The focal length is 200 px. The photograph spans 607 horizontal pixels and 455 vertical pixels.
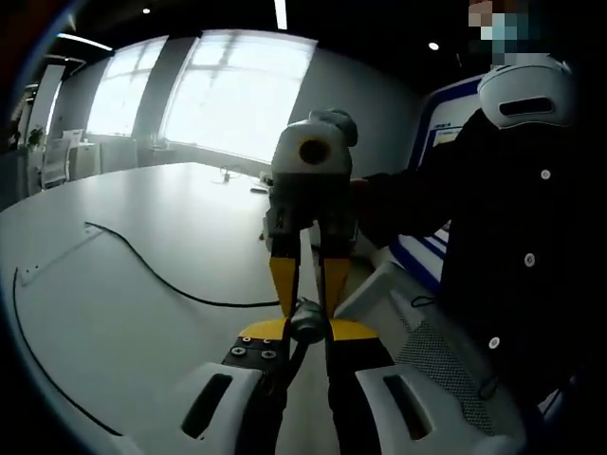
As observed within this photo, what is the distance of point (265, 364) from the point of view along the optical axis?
0.067 m

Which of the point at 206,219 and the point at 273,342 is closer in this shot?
the point at 273,342

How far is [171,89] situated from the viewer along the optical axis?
1.784 m

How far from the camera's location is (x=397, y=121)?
2040mm

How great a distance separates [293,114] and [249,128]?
541 millimetres

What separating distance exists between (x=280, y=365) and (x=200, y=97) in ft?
9.525

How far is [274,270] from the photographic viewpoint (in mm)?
147

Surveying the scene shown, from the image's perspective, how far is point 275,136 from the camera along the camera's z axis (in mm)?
2150

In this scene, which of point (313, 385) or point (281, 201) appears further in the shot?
point (313, 385)

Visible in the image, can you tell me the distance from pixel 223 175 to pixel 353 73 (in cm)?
195.5

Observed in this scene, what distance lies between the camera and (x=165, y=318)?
8.89 inches

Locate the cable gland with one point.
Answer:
(308, 319)

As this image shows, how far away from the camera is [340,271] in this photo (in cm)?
14.8

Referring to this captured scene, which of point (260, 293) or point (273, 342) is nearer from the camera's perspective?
point (273, 342)

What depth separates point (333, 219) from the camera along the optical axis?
183 mm

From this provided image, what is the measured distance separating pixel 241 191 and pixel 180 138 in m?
1.853

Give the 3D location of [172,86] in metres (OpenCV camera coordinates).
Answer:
(-1.873, -1.974, 1.770)

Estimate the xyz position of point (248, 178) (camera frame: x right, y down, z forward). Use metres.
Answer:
(-0.510, -0.441, 1.671)
